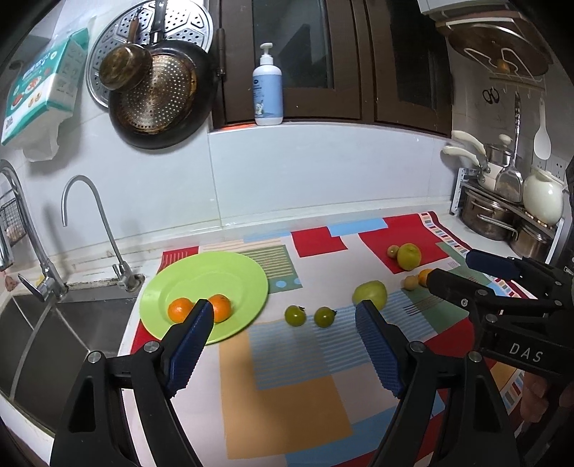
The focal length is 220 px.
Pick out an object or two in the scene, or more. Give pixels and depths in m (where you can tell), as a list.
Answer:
- white kettle [541,198]
- sink [53,334]
- lime green plate [230,272]: 0.387 m

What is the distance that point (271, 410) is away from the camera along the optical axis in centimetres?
18.7

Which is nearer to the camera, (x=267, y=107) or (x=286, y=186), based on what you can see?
(x=267, y=107)

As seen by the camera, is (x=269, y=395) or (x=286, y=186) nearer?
(x=269, y=395)

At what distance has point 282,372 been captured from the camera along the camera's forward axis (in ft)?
0.76

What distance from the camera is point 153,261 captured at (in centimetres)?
44.7

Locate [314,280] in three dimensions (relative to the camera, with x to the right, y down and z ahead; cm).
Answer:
(5.2, 6.2, 37.5)

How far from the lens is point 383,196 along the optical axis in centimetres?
53.6

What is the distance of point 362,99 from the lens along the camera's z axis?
1.497 feet

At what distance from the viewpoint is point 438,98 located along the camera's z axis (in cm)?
47.3

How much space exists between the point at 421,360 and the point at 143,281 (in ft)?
1.64

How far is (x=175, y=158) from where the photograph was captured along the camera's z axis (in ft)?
1.26

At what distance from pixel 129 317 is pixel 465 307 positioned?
47.4 cm

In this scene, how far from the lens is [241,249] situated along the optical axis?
45.9 centimetres

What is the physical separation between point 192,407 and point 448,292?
0.27 metres

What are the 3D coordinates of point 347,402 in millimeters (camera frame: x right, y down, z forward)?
(69, 172, 188)

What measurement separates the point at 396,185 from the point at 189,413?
642 millimetres

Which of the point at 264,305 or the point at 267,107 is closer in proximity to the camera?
the point at 264,305
